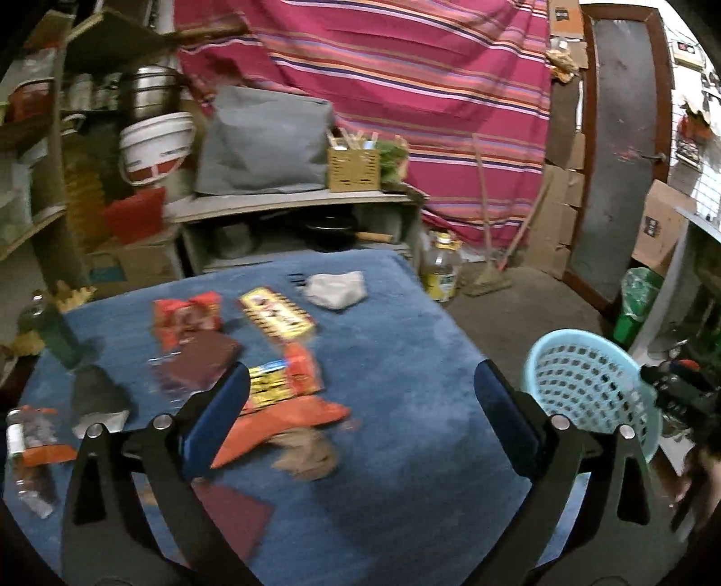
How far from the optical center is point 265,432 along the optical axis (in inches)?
7.96

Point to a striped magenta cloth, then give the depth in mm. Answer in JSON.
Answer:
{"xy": [383, 81], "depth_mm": 915}

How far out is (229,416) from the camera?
85 mm

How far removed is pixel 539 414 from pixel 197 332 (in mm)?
355

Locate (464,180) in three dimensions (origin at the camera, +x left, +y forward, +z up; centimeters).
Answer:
(-52.3, 125.9, 53.3)

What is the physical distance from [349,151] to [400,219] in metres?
0.275

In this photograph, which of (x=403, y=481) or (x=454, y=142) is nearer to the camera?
(x=403, y=481)

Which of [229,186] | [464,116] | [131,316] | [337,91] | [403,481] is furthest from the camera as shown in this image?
[464,116]

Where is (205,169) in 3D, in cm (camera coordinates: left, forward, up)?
(54.0, 80.1, 41.2)

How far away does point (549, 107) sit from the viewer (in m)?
1.069

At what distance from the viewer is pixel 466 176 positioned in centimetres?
125.0

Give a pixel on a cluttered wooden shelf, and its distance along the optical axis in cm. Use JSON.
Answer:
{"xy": [289, 199], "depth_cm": 74.3}

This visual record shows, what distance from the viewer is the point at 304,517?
157 millimetres

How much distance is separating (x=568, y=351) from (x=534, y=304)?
108.6cm

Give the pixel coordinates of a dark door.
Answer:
(627,149)

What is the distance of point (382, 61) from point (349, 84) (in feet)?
0.608

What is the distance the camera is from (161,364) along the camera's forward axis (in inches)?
10.21

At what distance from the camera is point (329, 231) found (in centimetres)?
83.5

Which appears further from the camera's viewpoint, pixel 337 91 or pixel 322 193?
pixel 337 91

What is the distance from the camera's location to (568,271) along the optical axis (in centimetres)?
138.7
